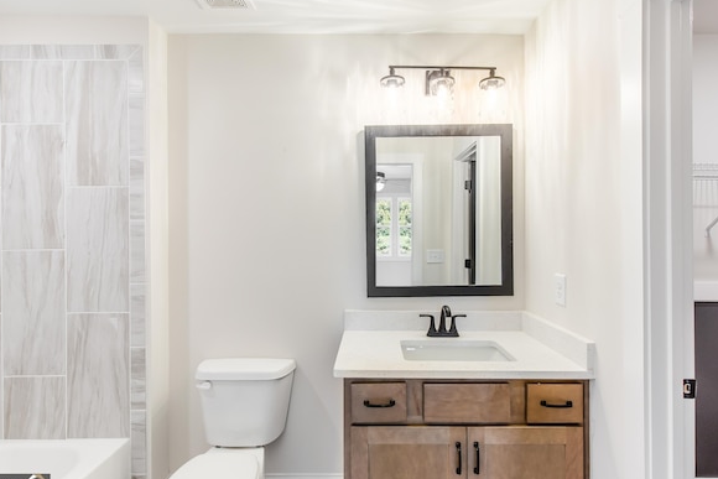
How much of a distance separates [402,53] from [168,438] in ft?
7.38

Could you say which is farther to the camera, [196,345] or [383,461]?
[196,345]

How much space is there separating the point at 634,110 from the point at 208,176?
1.86 m

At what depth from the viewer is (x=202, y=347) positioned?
2446 millimetres

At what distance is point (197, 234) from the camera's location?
2.44 metres

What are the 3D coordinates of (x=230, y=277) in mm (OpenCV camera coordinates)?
(-636, 190, 2441)

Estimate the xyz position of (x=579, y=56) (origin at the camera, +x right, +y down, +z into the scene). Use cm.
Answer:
(81, -67, 176)

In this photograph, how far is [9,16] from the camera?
2279 millimetres

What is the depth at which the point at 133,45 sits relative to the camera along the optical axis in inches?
89.7

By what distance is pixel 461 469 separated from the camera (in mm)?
1732

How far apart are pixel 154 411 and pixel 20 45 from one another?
180 centimetres

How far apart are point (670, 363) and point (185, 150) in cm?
219

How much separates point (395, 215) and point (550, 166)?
2.43 ft

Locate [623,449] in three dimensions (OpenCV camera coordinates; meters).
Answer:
(0.81, 0.65, 1.49)

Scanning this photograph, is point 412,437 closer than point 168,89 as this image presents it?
Yes

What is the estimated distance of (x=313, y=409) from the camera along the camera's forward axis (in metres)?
2.44

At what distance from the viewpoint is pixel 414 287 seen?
7.94 ft

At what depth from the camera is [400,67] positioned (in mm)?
2381

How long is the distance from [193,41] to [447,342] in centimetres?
192

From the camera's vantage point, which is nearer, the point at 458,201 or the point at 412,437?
the point at 412,437

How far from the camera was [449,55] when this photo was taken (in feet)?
7.99
